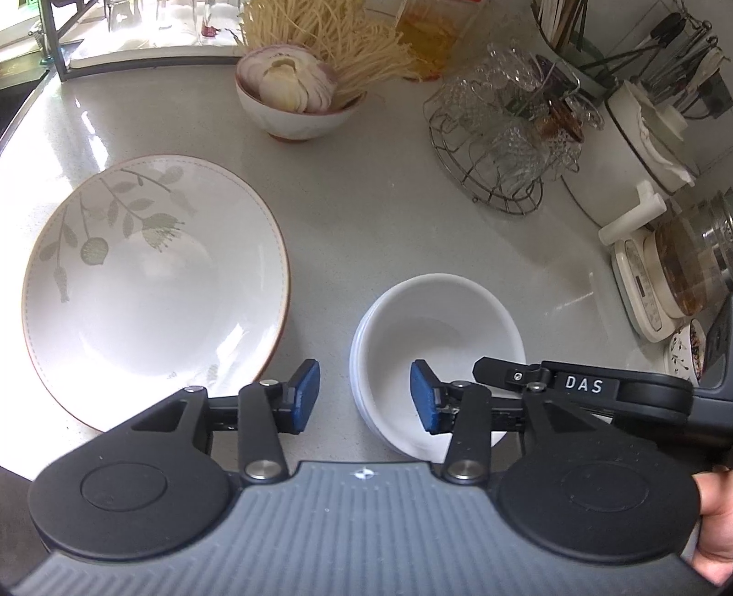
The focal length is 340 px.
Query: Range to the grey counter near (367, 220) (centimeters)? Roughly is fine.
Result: Approx. 30 centimeters
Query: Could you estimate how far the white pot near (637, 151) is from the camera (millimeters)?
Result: Approx. 311 millimeters
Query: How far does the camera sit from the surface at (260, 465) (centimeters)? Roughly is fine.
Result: Approx. 6 centimeters
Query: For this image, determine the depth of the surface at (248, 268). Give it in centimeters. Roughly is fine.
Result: Approx. 21 centimeters
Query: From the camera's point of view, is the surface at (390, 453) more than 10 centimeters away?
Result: Yes
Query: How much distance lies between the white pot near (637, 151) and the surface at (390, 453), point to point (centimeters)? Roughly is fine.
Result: Approx. 45 centimeters
